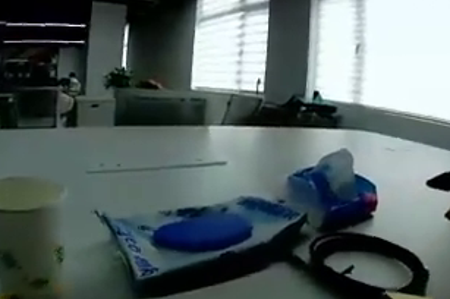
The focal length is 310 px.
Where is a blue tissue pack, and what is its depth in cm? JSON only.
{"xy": [159, 270], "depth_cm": 23.8}
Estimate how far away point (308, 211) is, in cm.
38.3
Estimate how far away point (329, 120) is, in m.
2.639
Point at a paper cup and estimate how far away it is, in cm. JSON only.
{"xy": [31, 274], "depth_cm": 17.7}
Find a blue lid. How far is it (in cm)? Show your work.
Position in the image: (214, 230)
Edge pixels: (154, 232), (251, 232)
Size in the image = 251 − 154 = 97 px
Real size ≈ 9.8 cm
Distance = focal length × real size / size in the image = 310 × 9.8 / 97 = 31.3 cm
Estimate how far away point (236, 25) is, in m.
4.039
